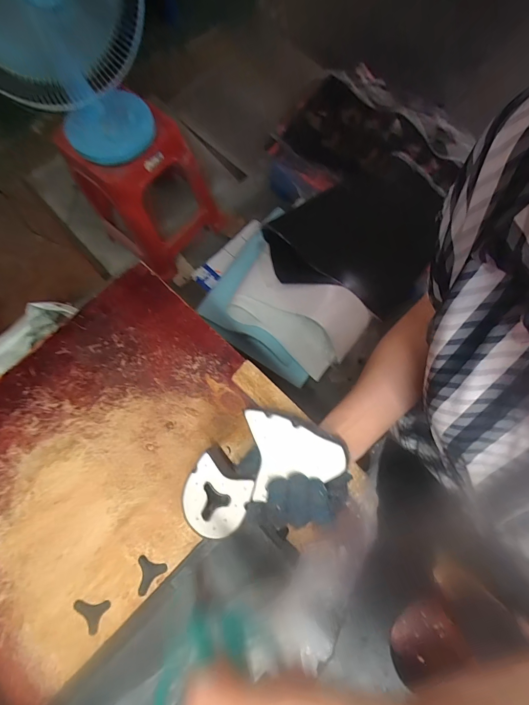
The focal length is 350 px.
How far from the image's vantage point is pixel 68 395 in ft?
1.498

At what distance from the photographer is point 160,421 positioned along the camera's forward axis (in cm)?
44.6

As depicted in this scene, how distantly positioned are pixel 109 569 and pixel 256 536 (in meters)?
0.176

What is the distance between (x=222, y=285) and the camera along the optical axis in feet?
4.242

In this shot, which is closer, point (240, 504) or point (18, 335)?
point (240, 504)

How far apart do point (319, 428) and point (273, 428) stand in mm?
62

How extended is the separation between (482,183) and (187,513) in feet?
1.332

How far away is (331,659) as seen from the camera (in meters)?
0.331

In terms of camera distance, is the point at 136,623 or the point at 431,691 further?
the point at 136,623

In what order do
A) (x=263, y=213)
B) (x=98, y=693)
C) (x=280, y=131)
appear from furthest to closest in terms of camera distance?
(x=263, y=213) > (x=280, y=131) > (x=98, y=693)

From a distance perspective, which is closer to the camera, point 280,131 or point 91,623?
point 91,623

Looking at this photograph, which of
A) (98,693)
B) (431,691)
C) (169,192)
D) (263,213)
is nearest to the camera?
(431,691)

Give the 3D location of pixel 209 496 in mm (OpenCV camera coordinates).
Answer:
(-61, 163, 390)

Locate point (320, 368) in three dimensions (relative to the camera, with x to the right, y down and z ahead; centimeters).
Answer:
(19.5, 5.7, 120.3)

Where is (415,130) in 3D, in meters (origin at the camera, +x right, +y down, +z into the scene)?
(0.584, -0.859, 1.340)

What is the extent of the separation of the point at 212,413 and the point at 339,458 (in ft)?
0.575

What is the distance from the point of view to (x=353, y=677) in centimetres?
32.7

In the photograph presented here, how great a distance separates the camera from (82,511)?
0.419 meters

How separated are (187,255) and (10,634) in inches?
49.93

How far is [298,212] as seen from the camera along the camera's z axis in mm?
1214

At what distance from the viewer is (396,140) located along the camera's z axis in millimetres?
1332

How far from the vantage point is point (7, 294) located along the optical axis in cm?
146.7

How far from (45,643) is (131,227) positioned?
111.8cm
